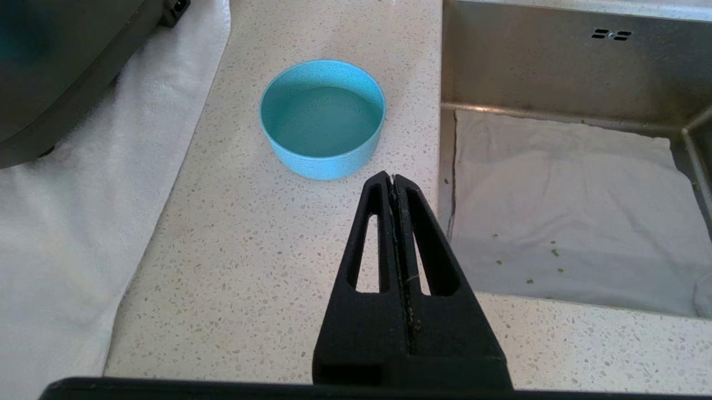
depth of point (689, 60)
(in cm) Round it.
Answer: In camera coordinates, point (689, 60) has a depth of 42 cm.
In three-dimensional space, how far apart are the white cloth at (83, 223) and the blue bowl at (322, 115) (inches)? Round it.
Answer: The direct distance between the white cloth at (83, 223) and the blue bowl at (322, 115) works out to 10 in.
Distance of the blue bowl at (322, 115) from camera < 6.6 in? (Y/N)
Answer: N.
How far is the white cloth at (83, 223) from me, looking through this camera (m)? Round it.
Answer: The distance between the lens and the white cloth at (83, 223) is 0.32 m.
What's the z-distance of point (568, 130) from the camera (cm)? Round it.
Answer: Point (568, 130) has a depth from the camera of 47 cm.
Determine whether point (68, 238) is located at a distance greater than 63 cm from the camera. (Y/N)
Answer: N.
